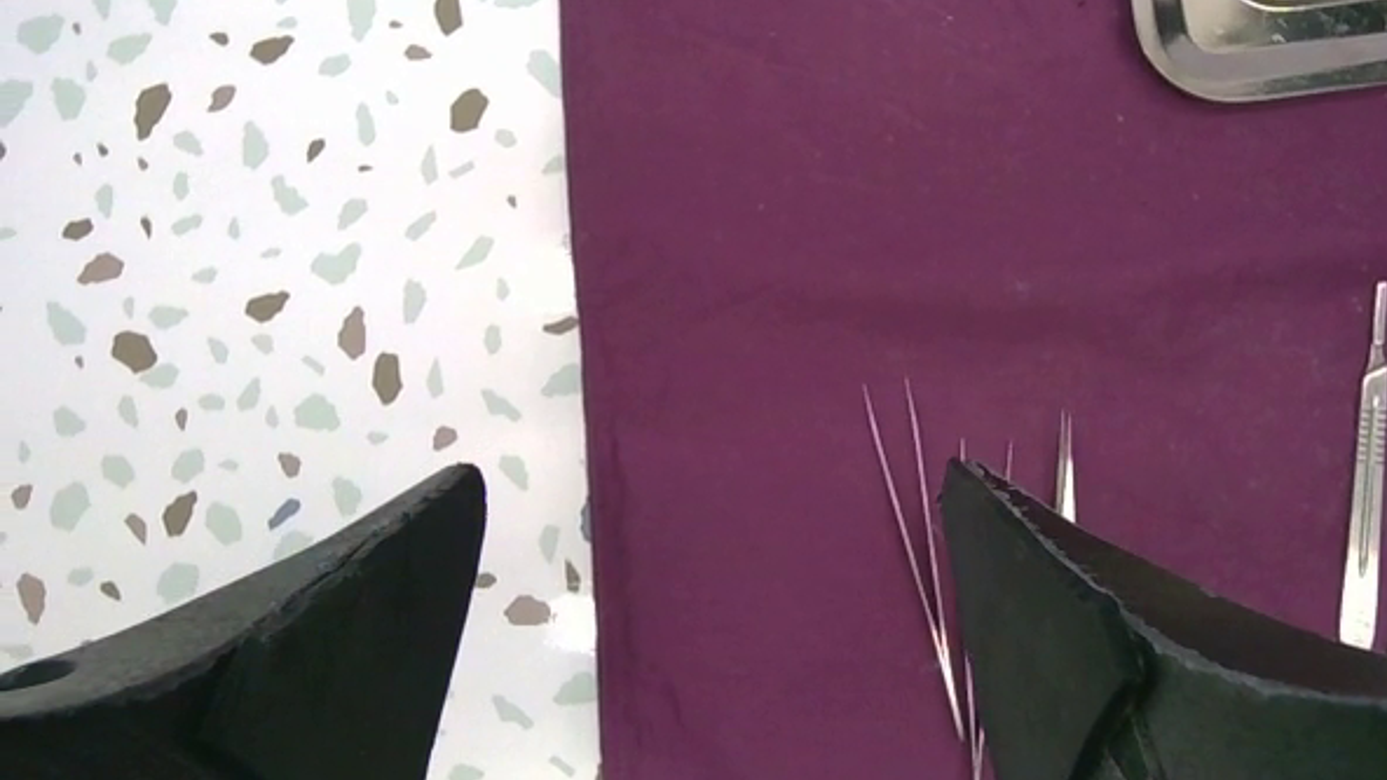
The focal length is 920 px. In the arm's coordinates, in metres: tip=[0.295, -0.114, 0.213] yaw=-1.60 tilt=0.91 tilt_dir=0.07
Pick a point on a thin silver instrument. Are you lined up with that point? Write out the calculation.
Thin silver instrument: pixel (1362, 568)
Spot straight below the gripper: (802, 423)
Offset right in the image ~ 0.200 m
Offset up in the image ~ -0.049 m
Image right, in the arm's axes = (cos(yaw), sin(yaw)) = (cos(-1.60), sin(-1.60)) = (-0.029, -1.000)
Image up, in the arm's axes = (-sin(yaw), cos(yaw)) = (1.000, -0.029)
Move = offset right * image right + offset up * image up = 0.200 * (-0.029, -1.000) + (-0.049) * (1.000, -0.029) = (-0.055, -0.199) m
Target = tip + move = (0.295, -0.114) + (-0.055, -0.199) = (0.240, -0.313) m
Distance to move = sqrt((-0.055)**2 + (-0.199)**2) = 0.206 m
Lined up (within 0.02 m)? 0.206 >= 0.02, so no
